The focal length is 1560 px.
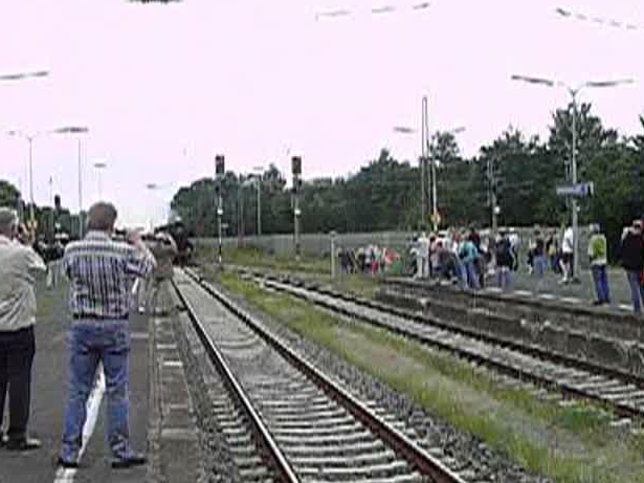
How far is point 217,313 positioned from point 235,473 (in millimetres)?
27861

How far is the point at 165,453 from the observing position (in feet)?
41.2

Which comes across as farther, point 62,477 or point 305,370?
point 305,370

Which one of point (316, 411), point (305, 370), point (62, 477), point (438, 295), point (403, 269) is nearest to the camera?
point (62, 477)

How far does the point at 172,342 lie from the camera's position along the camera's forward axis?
29017 millimetres

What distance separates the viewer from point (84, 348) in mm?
11543

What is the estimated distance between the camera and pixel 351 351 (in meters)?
26.1

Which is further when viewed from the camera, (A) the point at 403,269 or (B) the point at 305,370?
(A) the point at 403,269

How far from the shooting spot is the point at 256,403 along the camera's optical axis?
18417 millimetres

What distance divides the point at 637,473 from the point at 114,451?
4388mm

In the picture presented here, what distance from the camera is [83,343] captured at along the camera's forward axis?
37.9ft

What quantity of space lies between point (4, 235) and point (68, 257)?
3.59ft

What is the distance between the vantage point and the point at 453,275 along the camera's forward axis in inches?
1976

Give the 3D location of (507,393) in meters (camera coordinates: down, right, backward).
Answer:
(1.89, 2.31, -19.38)

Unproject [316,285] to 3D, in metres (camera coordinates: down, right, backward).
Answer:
(1.73, -0.20, -61.28)

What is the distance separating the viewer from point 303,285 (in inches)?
2411

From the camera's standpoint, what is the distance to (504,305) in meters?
36.6

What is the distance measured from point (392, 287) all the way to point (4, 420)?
113ft

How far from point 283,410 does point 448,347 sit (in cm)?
1005

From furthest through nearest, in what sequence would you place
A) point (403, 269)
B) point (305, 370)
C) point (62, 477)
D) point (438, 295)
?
point (403, 269)
point (438, 295)
point (305, 370)
point (62, 477)

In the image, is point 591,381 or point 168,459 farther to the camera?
point 591,381

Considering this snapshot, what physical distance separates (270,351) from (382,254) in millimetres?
52181

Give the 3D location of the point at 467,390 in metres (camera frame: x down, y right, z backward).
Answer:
(1.92, 1.88, -20.10)
